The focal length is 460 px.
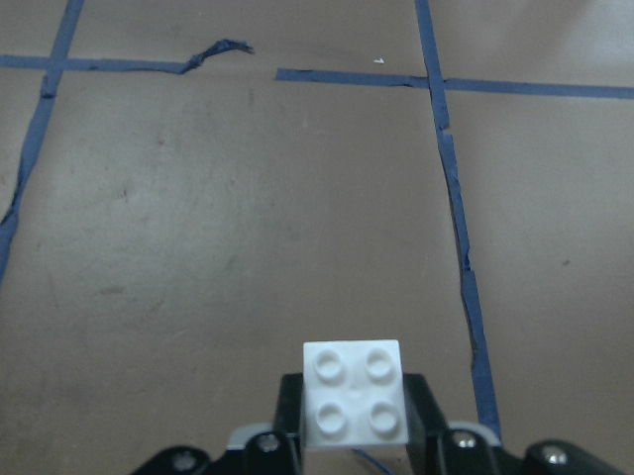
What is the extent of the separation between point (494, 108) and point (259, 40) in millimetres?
162

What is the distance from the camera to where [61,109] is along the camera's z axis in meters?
0.268

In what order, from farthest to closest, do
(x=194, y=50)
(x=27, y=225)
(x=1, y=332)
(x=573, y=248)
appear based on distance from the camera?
(x=194, y=50), (x=573, y=248), (x=27, y=225), (x=1, y=332)

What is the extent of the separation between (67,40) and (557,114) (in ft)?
1.052

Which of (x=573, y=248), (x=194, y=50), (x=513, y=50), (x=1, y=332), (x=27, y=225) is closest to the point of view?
(x=1, y=332)

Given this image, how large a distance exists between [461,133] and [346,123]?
7.2 cm

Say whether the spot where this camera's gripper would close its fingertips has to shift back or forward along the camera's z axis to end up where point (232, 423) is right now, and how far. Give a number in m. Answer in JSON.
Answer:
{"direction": "forward", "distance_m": 0.043}

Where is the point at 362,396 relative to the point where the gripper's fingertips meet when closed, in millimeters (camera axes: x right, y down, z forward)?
(1, -10, -17)

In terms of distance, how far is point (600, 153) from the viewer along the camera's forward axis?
288mm

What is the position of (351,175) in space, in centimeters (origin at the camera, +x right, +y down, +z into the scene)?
(1.6, -3.4, 26.5)

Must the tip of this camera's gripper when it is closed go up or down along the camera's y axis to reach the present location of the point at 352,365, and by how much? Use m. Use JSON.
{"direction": "up", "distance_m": 0.018}

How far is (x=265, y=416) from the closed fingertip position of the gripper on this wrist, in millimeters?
62

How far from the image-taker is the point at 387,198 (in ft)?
0.855

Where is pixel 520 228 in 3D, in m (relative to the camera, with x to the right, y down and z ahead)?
(0.112, -0.004, 0.259)

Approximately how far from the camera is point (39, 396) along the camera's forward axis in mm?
200

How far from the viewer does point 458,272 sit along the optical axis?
0.244m

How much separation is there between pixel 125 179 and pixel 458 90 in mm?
214

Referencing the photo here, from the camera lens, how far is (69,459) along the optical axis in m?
0.191

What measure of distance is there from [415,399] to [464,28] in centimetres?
28.5

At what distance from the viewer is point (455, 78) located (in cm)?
30.6

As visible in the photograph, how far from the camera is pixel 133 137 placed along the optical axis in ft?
0.865

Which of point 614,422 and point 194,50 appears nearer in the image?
point 614,422

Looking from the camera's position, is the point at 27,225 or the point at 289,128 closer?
the point at 27,225

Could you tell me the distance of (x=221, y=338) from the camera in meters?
0.218

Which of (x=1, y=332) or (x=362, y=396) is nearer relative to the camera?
(x=362, y=396)

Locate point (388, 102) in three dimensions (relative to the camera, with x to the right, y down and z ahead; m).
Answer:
(0.042, -0.084, 0.292)

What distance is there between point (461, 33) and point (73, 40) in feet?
0.858
